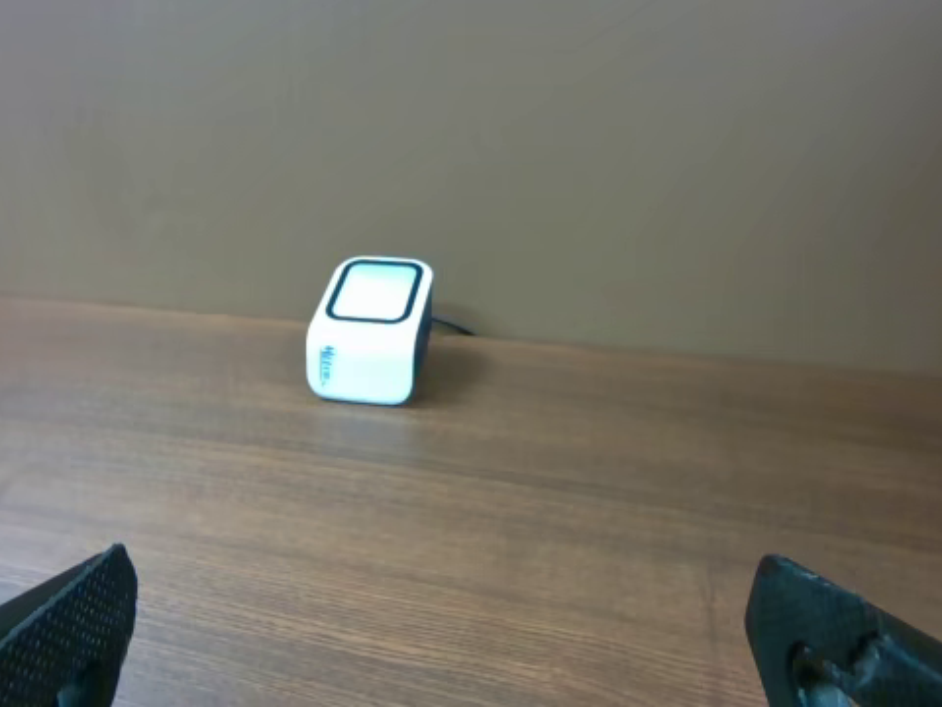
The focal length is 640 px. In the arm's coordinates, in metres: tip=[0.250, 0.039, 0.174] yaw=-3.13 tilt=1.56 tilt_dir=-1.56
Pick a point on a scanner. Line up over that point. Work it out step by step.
Scanner: at (371, 332)
Going straight down, the gripper lands: below the picture
Offset right in the picture ~ -0.057 m
Offset up in the picture ~ 0.391 m
Picture right, in the arm's axes = (cos(yaw), sin(yaw)) = (cos(-3.13), sin(-3.13)) = (-1.000, -0.012)
Picture up, in the arm's axes = (-sin(yaw), cos(yaw)) = (0.012, -1.000)
Move = offset right * picture right + offset up * picture up = -0.057 * (-1.000, -0.012) + 0.391 * (0.012, -1.000) = (0.062, -0.390) m
New position = tip + move = (0.250, 0.039) + (0.062, -0.390) = (0.312, -0.351) m
Distance to move = sqrt(0.062**2 + (-0.390)**2) = 0.395 m
Lined up before the move (within 0.02 m)? 0.395 >= 0.02, so no
